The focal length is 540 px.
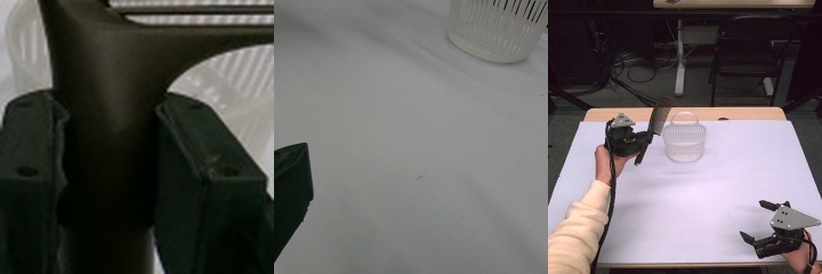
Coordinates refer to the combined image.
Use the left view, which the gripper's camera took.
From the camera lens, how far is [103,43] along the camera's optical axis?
9.8cm

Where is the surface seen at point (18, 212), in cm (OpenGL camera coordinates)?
(-1.7, -1.1, -7.7)

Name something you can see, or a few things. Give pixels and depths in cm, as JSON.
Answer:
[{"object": "comb", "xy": [105, 73], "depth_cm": 9.9}]

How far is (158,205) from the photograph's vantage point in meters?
0.103

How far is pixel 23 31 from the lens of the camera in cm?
20.6

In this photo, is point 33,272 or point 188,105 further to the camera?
point 188,105

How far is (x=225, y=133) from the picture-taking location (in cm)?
9.5

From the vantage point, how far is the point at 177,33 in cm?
10.1

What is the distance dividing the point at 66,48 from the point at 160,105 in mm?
21

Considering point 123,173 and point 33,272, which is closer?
point 33,272

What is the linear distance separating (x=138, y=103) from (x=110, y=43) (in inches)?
0.48

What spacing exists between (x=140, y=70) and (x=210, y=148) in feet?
0.069

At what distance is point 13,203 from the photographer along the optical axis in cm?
7.6

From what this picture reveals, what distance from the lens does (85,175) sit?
101 millimetres

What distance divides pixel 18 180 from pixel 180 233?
0.029m

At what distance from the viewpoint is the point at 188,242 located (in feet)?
0.280

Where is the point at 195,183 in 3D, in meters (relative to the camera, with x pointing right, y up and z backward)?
(0.008, -0.007, -0.082)
